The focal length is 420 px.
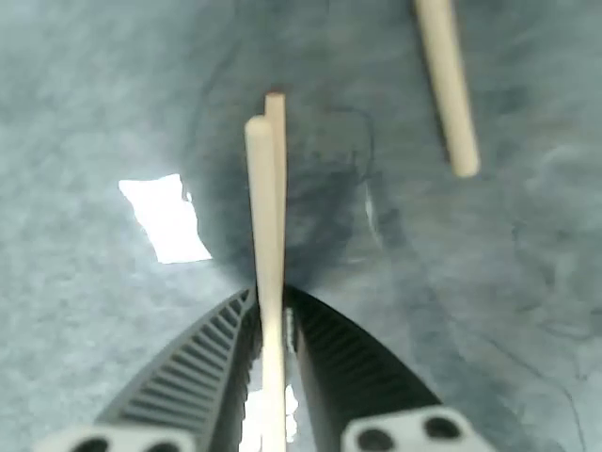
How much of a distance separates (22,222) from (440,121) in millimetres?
109

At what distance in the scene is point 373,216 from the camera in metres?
0.115

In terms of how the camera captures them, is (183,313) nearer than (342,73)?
No

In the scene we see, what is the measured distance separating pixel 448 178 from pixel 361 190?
22 mm

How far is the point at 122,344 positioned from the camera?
13.3cm

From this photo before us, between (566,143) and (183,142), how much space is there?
0.095 m

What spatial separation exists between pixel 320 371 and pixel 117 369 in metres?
0.078

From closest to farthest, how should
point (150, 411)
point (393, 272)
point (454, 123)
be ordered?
point (150, 411) → point (454, 123) → point (393, 272)

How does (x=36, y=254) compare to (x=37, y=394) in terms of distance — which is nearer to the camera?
(x=36, y=254)

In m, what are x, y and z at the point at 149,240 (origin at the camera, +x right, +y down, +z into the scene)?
(-0.041, 0.004, 0.115)

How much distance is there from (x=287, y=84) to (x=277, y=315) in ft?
0.203

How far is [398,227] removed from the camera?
11.7 centimetres

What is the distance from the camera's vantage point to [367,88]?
98 millimetres

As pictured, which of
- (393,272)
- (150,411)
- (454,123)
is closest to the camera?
(150,411)

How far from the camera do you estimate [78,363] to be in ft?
0.445

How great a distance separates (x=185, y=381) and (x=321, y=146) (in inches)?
2.42

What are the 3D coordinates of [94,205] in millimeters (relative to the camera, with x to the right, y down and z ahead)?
(-53, -5, 110)

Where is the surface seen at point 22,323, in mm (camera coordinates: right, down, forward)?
(-83, 29, 127)

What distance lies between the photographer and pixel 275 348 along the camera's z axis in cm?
12.4

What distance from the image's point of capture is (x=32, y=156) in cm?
10.3

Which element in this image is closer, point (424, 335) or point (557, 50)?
point (557, 50)

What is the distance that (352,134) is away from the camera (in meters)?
0.103

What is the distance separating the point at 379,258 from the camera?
0.398 ft
